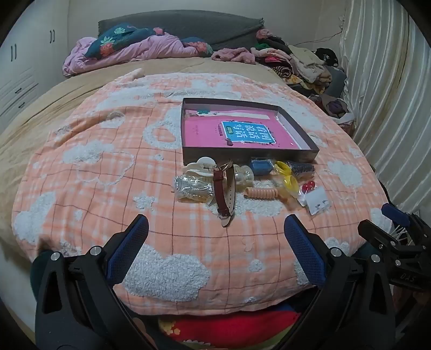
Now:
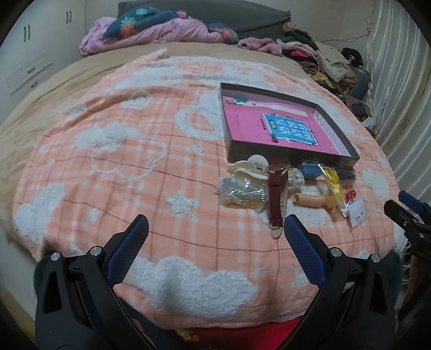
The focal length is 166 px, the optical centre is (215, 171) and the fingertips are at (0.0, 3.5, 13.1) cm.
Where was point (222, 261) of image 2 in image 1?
[177, 246]
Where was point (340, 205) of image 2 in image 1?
[295, 195]
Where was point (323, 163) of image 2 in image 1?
[274, 159]
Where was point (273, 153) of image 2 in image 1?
[227, 155]
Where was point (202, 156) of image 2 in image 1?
[162, 163]
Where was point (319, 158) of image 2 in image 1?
[271, 155]
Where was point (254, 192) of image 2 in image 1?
[203, 187]
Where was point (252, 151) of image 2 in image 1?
[201, 154]
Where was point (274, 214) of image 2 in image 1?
[220, 205]
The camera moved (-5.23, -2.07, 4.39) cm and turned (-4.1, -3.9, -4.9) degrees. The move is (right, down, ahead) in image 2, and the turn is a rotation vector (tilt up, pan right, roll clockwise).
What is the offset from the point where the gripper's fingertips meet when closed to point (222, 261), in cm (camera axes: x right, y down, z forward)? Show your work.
Same point in image 1: (177, 246)
Lens distortion: too large to triangulate
Depth by eye ≈ 16.8 cm
Right of the camera ≈ 0.9 cm
Down from the camera ≈ 10.1 cm
Offset = (right, down, depth) - fingertips = (0.9, 10.1, 16.8) - (0.0, 3.5, 13.1) = (0.9, 6.6, 3.7) cm
Between the fingers? no
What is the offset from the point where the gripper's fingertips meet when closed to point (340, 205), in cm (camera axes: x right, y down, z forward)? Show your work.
Same point in image 1: (295, 195)
Lens distortion: too large to triangulate
Depth by eye ≈ 20.3 cm
Right of the camera ≈ 19.8 cm
Down from the camera ≈ 5.3 cm
Offset = (right, down, depth) - fingertips = (19.8, 5.3, 20.3) - (0.0, 3.5, 13.1) = (19.8, 1.8, 7.2) cm
Between the fingers? no
